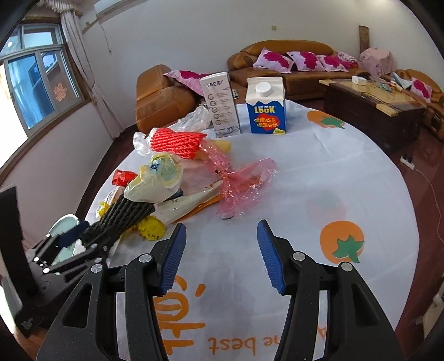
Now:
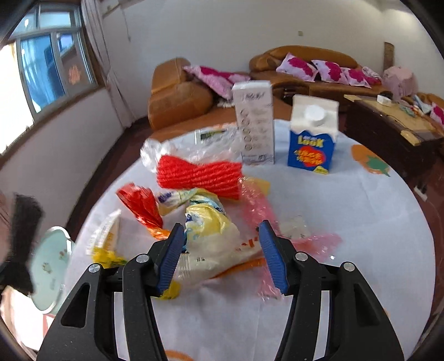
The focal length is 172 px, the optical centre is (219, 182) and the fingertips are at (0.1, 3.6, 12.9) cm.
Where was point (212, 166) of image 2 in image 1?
[180, 134]
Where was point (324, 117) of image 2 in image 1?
[270, 88]
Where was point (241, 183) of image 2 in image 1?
[203, 144]
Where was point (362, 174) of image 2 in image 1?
[316, 129]
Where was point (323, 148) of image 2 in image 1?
[275, 113]
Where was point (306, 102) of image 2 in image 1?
[257, 81]
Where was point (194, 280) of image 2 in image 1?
[173, 220]
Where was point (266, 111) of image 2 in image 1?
[226, 93]
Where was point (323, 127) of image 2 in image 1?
[271, 96]
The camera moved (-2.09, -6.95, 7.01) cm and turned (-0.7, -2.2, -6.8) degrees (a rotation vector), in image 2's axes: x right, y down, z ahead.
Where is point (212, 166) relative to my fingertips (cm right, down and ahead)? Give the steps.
Same point in image 1: (180, 134)
Lens distortion: too large to triangulate
Depth by eye ≈ 19.3 cm
Right of the camera = (x − centre x) × depth ÷ focal length = (212 − 219) × 19.3 ÷ 172 = -0.8 cm
Down from the camera = (y − centre y) × depth ÷ focal length = (166 − 182) × 19.3 ÷ 172 = -1.8 cm
From the fingertips = (right, down, depth) − fingertips = (-0.8, -1.8, 19.3) − (0.1, 3.6, 12.9) = (-0.9, -5.4, 6.4) cm
Between the fingers? no
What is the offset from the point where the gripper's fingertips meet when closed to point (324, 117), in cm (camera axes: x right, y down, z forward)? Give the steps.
Same point in image 1: (270, 88)
Lens distortion: too large to triangulate
Depth by eye ≈ 19.0 cm
Right of the camera ≈ 14.3 cm
Down from the camera ≈ -8.9 cm
From the fingertips = (right, down, depth) − fingertips = (14.3, -8.9, 19.0) − (0.1, 3.6, 12.9) = (14.2, -12.5, 6.1) cm
Between the fingers? no
